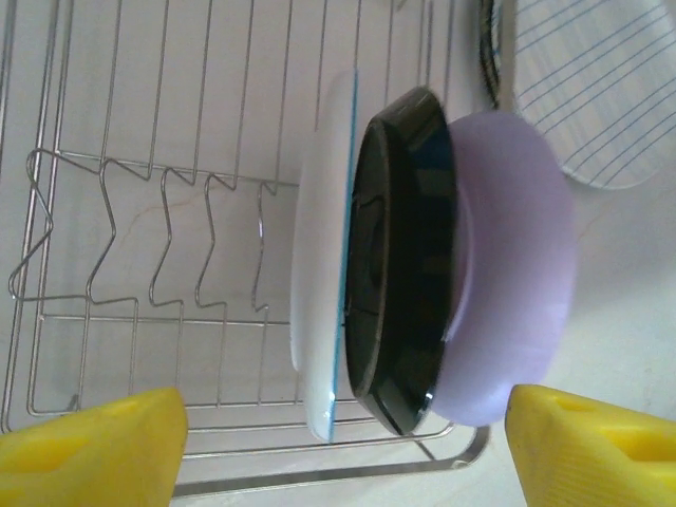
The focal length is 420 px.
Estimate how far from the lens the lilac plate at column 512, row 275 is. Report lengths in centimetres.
19.0
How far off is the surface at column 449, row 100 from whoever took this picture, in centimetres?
40.6
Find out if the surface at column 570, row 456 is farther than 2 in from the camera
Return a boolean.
True
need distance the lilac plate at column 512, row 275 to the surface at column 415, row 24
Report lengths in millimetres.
297
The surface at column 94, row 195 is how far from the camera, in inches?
11.6
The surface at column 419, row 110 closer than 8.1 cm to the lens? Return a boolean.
False
